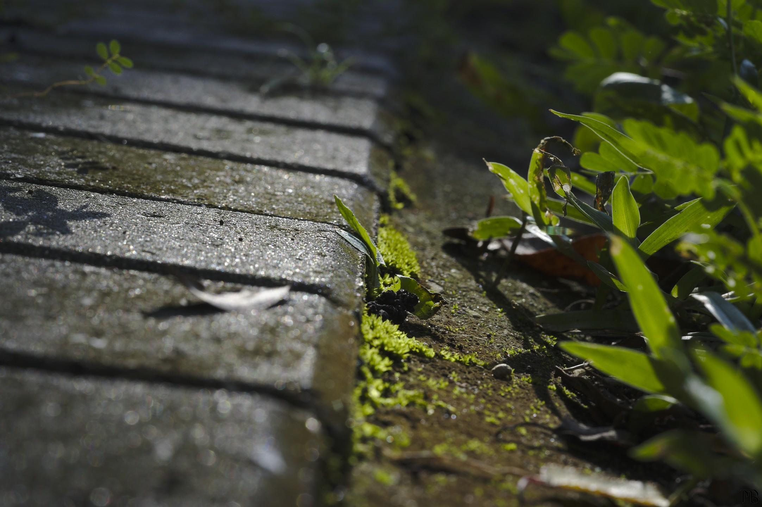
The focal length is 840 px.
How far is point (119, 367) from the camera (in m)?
0.304
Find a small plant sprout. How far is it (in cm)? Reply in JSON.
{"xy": [92, 72], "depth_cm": 51.5}
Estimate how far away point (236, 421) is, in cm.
29.0
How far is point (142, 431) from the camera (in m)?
0.282
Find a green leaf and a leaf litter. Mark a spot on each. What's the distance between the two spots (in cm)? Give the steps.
Green leaf: pixel (646, 299), depth ≈ 32.8 cm
Leaf litter: pixel (235, 297), depth ≈ 35.0 cm
Offset across the image ≈ 16.5 cm
Depth offset = 35.0 − 32.8 = 2.2 cm
Total distance = √(offset across the image² + depth offset²) = √(16.5² + 2.2²) = 16.6 cm
